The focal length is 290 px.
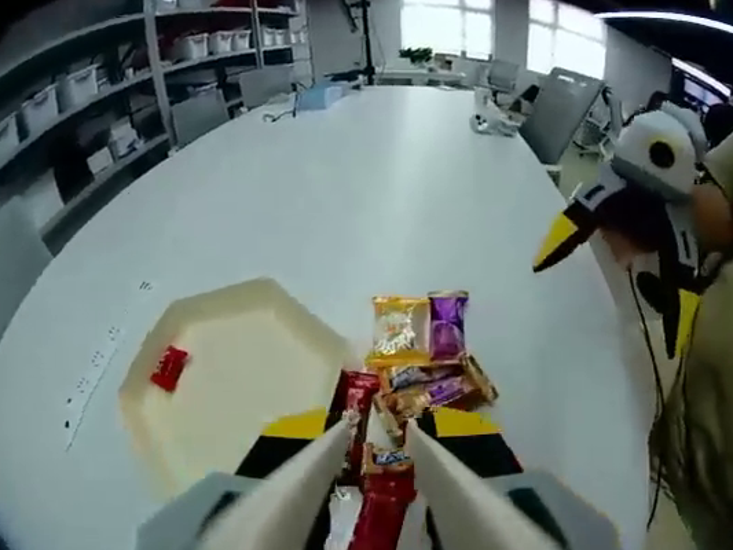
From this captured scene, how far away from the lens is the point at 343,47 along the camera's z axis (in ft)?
10.957

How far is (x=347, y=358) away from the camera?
0.761 ft

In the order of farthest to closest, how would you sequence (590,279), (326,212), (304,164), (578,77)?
(578,77), (304,164), (326,212), (590,279)

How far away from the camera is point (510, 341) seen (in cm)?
22.8

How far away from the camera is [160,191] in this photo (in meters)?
0.570

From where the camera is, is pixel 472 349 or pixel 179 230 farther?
pixel 179 230

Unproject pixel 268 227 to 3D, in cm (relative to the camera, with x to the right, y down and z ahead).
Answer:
(-13.5, -6.6, 38.3)

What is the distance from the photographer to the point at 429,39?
3597 mm

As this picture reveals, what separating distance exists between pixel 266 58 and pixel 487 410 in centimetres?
402.2

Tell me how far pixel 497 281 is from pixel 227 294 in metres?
0.271

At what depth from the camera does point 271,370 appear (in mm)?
220

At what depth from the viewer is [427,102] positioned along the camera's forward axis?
3.223ft

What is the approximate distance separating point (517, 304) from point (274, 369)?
0.762 feet

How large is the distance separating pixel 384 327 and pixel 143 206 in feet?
2.112

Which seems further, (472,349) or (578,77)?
(578,77)

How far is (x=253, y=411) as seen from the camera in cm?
19.4

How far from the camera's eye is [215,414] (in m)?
0.191

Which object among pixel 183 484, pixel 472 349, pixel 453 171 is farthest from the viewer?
pixel 453 171

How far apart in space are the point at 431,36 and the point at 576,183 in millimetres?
3595

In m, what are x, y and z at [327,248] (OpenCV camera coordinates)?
(-0.045, -0.032, 0.338)

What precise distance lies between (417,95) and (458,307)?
4.004 feet

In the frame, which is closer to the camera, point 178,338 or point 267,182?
point 178,338

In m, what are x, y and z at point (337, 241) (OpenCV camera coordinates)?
(-0.035, -0.040, 0.346)
